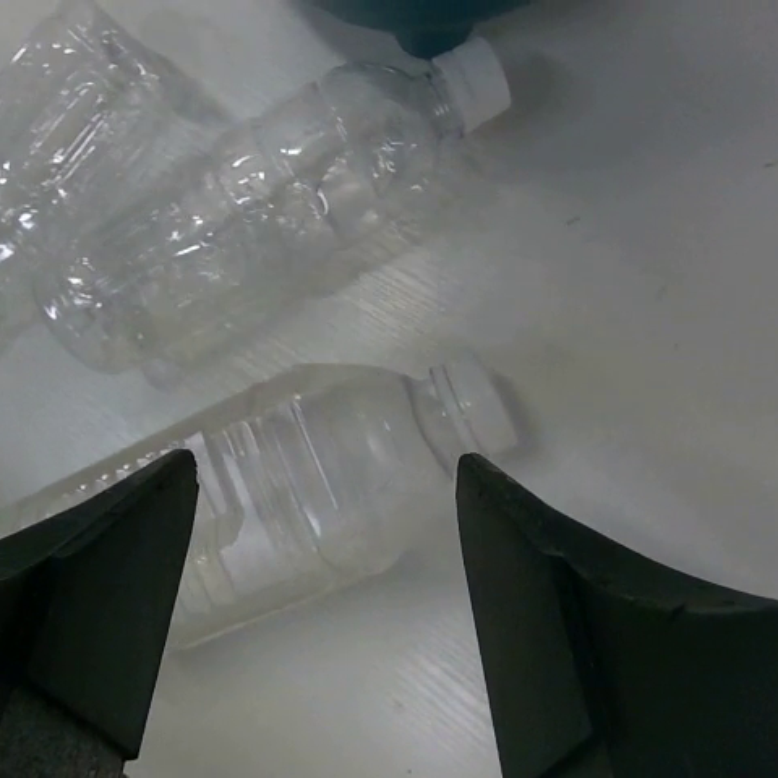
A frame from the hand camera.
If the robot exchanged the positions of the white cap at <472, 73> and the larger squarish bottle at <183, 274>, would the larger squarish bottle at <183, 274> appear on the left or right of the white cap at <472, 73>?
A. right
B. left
A

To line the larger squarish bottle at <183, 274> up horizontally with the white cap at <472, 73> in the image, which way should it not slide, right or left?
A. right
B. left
B

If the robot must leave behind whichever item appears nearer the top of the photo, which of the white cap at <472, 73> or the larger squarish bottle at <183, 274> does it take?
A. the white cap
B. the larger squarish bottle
B

